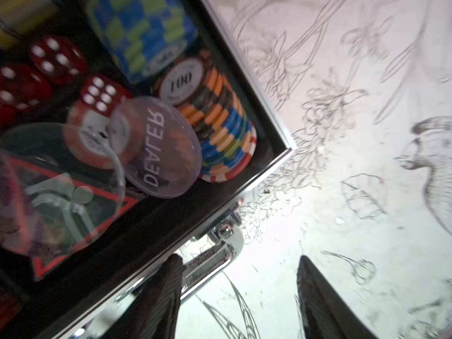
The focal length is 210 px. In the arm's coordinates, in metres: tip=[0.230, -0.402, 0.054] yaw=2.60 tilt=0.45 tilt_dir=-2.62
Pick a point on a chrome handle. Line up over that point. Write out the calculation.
Chrome handle: at (216, 256)
Going straight down, the gripper lands at: (225, 224)
Offset right in the picture ≈ -0.005 m
Offset up in the picture ≈ -0.022 m
Picture right, in the arm's axes = (cos(yaw), sin(yaw)) = (cos(2.60), sin(2.60)) = (-0.857, 0.516)
Picture up, in the arm's axes = (-sin(yaw), cos(yaw)) = (-0.516, -0.857)
Move = offset right × picture right + offset up × picture up = -0.005 × (-0.857, 0.516) + (-0.022) × (-0.516, -0.857) = (0.016, 0.016) m
Goal = tip + move = (0.230, -0.402) + (0.016, 0.016) = (0.246, -0.386) m
Length of the move = √(0.016² + 0.016²) = 0.023 m
Lined up before moving (within 0.02 m)? 0.023 ≥ 0.02, so no
